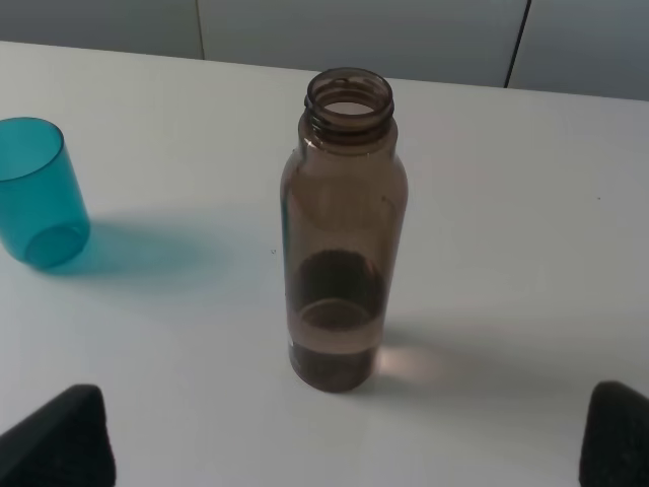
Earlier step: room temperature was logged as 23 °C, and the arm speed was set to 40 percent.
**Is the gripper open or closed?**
It is open.

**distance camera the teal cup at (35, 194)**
About 420 millimetres.

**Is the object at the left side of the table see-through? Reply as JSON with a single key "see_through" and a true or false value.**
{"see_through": true}

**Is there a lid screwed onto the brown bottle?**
No, its top is uncovered.

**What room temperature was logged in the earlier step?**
23 °C

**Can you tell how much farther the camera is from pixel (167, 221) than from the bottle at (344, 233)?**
About 203 millimetres.

